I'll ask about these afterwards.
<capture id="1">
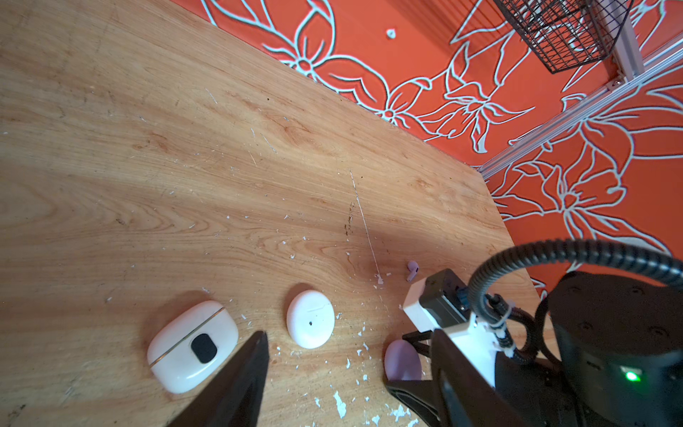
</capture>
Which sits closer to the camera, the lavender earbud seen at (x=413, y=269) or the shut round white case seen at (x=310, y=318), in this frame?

the shut round white case

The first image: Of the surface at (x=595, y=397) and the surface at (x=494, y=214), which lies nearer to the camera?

the surface at (x=595, y=397)

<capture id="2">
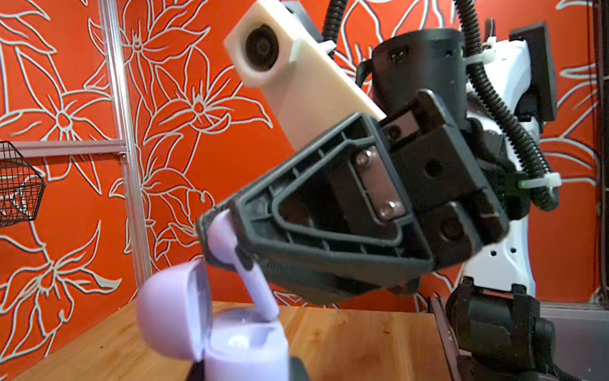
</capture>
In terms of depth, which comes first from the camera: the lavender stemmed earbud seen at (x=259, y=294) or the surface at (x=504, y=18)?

the lavender stemmed earbud seen at (x=259, y=294)

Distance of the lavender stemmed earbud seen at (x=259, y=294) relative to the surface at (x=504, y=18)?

0.758 meters

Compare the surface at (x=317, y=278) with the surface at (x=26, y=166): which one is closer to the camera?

the surface at (x=317, y=278)

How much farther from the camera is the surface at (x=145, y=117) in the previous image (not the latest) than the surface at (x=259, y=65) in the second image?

0.081 meters

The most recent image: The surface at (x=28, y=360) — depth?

0.577 meters

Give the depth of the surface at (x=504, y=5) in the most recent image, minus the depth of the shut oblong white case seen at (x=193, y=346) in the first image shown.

0.504 meters

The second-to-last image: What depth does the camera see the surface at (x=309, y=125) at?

0.398 meters

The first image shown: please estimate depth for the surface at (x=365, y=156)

0.451 meters

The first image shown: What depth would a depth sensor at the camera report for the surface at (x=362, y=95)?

0.553 meters

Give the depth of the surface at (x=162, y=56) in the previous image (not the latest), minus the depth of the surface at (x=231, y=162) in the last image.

-0.525 meters

